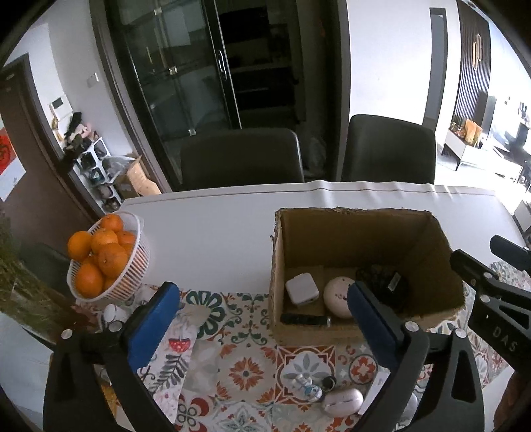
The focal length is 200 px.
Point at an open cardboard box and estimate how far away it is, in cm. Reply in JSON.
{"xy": [345, 229], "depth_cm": 26.9}
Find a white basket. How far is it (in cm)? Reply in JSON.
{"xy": [129, 286], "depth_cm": 34.7}
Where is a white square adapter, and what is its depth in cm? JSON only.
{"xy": [301, 288], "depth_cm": 30.1}
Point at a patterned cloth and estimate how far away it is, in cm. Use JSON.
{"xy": [246, 369], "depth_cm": 26.4}
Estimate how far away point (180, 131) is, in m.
1.36
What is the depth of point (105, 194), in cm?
138.6
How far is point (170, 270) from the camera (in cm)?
40.2
